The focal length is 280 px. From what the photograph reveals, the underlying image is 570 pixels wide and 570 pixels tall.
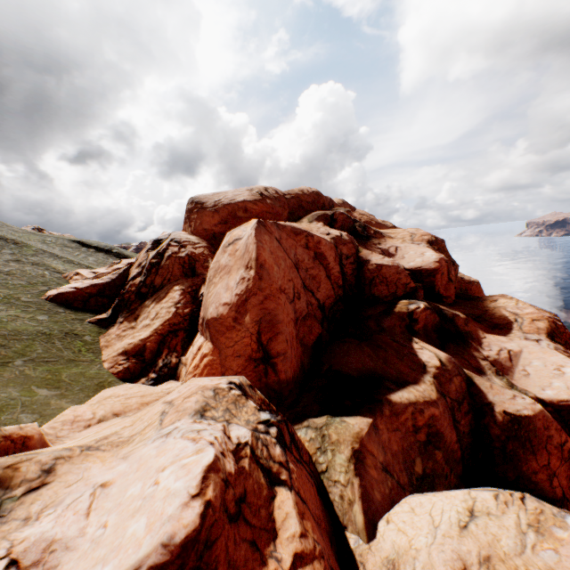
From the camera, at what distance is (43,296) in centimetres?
3266

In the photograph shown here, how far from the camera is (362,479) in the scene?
10820 mm

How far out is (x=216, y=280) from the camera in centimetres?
2247

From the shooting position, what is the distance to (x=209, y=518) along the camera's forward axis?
5691mm

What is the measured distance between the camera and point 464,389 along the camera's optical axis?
2006 cm

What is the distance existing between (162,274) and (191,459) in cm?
2533

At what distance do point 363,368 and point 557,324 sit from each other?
21907mm

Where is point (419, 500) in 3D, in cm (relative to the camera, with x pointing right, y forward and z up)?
(470, 994, -753)

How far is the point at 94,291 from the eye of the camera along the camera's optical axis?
34.0 m

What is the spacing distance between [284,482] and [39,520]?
20.2 feet

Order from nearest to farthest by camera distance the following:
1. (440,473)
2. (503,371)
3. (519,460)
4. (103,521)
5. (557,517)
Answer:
(103,521)
(557,517)
(440,473)
(519,460)
(503,371)

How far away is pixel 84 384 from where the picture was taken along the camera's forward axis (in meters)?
21.4

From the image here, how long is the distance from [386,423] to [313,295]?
12625 millimetres

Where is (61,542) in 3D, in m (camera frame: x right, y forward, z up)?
(-4.99, 6.38, -5.77)

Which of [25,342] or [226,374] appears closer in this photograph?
[226,374]

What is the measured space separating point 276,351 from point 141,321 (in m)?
17.1

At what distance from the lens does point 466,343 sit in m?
25.0

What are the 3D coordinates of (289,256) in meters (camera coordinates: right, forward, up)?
(0.39, 22.88, 2.25)

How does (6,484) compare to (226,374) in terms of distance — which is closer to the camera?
(6,484)

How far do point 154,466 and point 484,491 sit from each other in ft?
33.6

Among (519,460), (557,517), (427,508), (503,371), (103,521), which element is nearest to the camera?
(103,521)

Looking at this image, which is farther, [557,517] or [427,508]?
[427,508]

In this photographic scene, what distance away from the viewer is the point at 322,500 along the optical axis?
35.8 feet
